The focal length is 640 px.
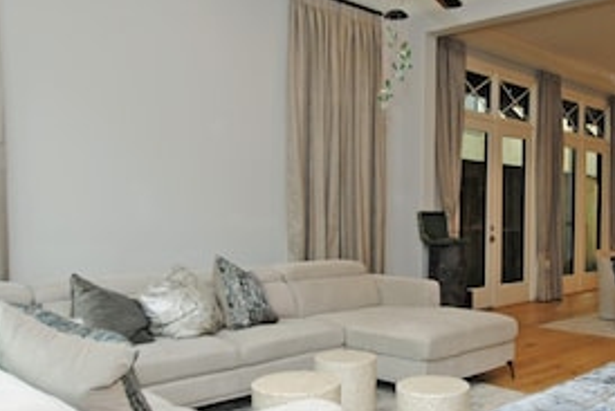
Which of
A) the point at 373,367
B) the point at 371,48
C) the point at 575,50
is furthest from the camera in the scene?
the point at 575,50

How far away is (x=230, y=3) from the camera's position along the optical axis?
5209mm

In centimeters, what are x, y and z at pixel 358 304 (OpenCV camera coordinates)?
(42, 76, 492)

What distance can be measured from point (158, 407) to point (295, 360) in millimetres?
1549

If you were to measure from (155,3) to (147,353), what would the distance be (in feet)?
8.37

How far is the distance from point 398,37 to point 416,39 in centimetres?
18

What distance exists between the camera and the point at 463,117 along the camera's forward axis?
6857 millimetres

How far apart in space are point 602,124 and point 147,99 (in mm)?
7211

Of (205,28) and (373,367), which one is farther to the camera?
(205,28)

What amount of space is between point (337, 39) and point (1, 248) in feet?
10.5

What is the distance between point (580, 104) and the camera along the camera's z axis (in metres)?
8.73

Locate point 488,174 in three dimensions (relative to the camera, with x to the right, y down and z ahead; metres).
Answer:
(2.16, -0.37, 7.34)

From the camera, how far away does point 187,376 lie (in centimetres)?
356

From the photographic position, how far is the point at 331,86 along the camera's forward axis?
5.76 metres

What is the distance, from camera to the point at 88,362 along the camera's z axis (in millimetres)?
1869

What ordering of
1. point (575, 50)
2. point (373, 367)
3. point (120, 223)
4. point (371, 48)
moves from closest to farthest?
point (373, 367)
point (120, 223)
point (371, 48)
point (575, 50)

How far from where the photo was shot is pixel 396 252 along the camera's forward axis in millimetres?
6365

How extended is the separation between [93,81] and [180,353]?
1.99 m

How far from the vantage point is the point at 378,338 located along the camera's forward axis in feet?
13.3

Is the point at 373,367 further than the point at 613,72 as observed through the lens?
No

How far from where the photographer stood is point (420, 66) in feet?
20.5

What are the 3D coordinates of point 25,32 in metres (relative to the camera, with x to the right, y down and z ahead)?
(-1.66, -1.04, 4.28)

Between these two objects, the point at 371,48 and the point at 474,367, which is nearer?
the point at 474,367
